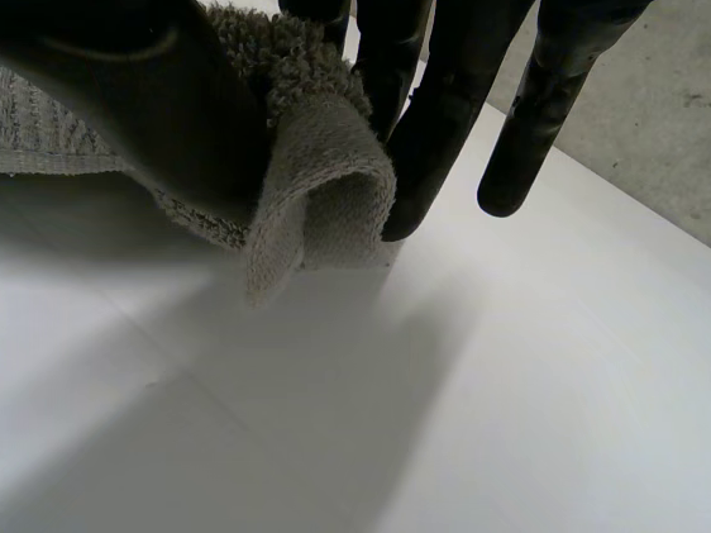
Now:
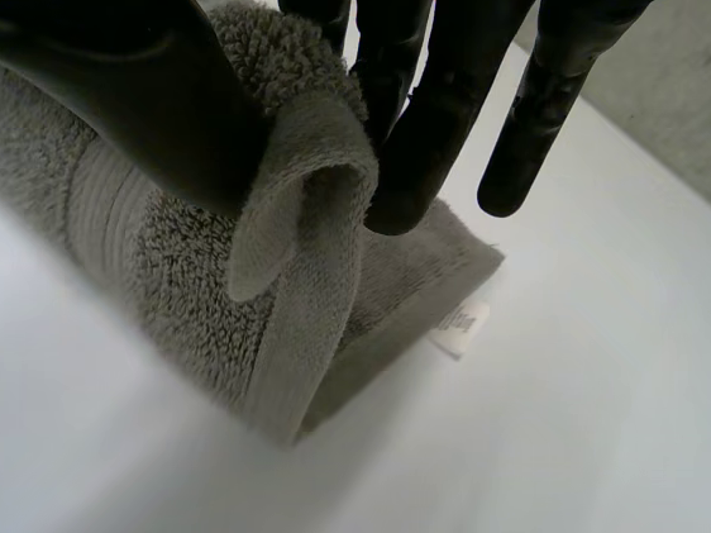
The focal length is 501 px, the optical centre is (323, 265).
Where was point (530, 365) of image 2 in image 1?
[674, 487]
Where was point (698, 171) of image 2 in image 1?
[695, 217]
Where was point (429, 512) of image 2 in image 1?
out of view
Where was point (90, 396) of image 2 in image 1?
out of view
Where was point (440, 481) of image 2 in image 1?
out of view
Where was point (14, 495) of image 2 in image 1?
out of view
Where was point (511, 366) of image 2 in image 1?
[654, 494]
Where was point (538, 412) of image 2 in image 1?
out of view
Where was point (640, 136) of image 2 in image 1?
[627, 184]
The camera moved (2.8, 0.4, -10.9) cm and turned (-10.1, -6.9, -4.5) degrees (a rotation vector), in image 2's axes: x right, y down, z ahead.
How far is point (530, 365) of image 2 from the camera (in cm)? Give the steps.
Same point in image 1: (674, 487)
Lens distortion: small
Without the rotation = (674, 487) rotated by (10.1, 6.9, 4.5) degrees = (728, 432)
Shift in x = 728 − 530 = 198 px
Pixels from centre = 728 − 323 = 405 px
Depth = (focal length × move right − pixels from centre × move ahead) / shift = (501 × 2.8 − 405 × (-10.9)) / 198 = (1402.8 − (-4414.5)) / 198 = 5817.3 / 198 = 29.4 cm
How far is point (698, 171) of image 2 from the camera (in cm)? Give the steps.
Same point in image 1: (695, 217)
Lens distortion: small
Without the rotation = (695, 217) rotated by (10.1, 6.9, 4.5) degrees = (819, 152)
Shift in x = 819 − 698 = 121 px
Pixels from centre = 819 − 323 = 496 px
Depth = (focal length × move right − pixels from centre × move ahead) / shift = (501 × 2.8 − 496 × (-10.9)) / 121 = (1402.8 − (-5406.4)) / 121 = 6809.2 / 121 = 56.3 cm
